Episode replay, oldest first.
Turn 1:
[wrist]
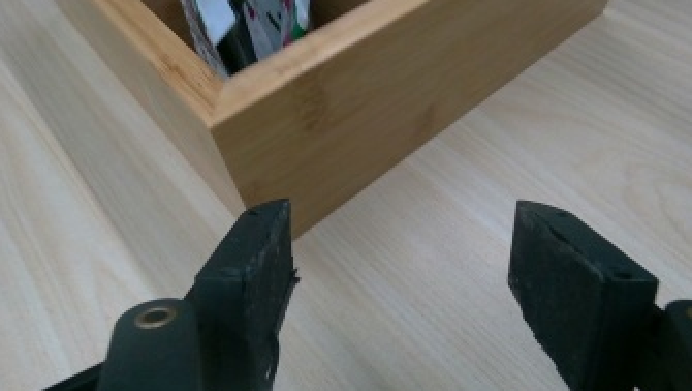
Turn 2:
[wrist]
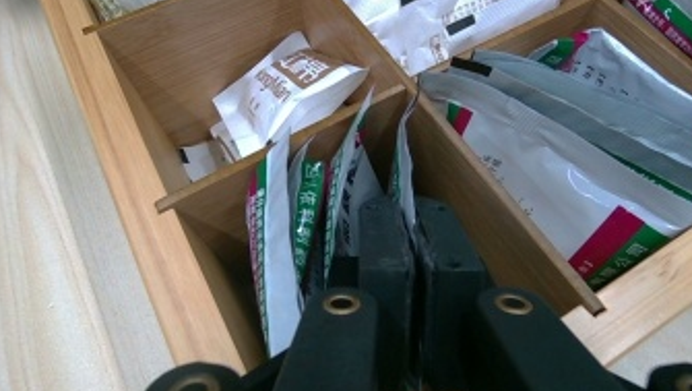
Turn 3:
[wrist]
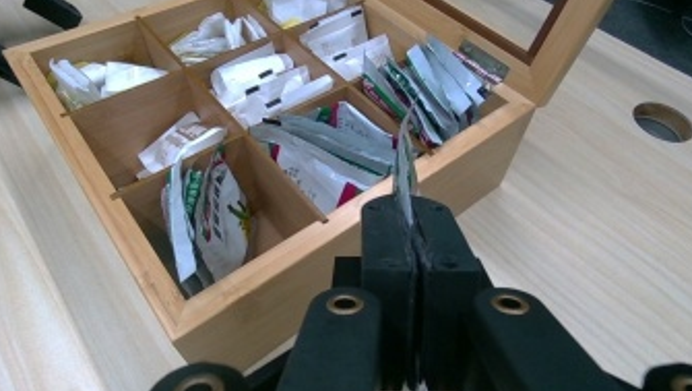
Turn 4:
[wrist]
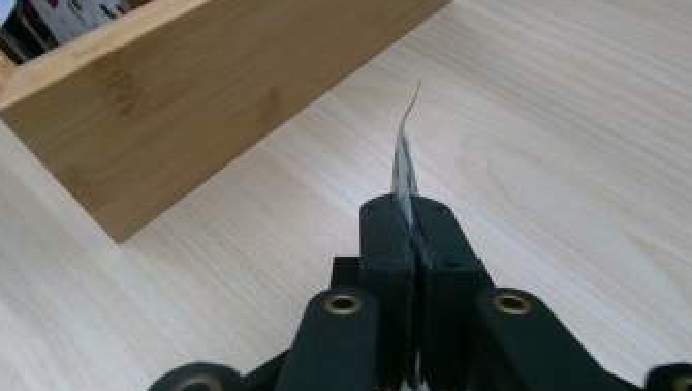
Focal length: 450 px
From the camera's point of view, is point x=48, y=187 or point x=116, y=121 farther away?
Point x=48, y=187

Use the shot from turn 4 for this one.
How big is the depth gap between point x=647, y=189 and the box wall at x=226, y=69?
Roughly 0.026 m

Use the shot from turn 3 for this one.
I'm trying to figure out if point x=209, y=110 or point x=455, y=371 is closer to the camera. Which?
Point x=455, y=371

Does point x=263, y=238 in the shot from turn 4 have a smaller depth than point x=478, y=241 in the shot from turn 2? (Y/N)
N

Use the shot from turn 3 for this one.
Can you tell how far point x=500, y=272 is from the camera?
Roughly 0.276 m

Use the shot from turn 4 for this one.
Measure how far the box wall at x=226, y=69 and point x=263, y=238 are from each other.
Roughly 0.066 m

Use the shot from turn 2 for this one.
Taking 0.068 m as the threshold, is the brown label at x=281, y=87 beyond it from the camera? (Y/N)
Y

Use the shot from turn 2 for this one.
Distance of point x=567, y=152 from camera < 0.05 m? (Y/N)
N

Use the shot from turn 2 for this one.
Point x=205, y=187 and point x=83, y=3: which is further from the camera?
Point x=83, y=3

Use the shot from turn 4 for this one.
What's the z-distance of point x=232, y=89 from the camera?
Roughly 0.177 m

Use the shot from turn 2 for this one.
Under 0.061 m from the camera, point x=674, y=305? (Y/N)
N

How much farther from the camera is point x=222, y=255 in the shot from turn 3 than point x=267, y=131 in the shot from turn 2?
0.073 m

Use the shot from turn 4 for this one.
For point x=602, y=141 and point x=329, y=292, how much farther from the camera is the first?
Roughly 0.136 m

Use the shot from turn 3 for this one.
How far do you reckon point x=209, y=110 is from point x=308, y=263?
Roughly 0.122 m

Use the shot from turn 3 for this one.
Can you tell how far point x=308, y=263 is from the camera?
Roughly 0.202 m

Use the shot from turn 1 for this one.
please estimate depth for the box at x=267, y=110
Roughly 0.125 m

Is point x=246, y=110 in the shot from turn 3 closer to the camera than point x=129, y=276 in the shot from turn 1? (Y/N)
N

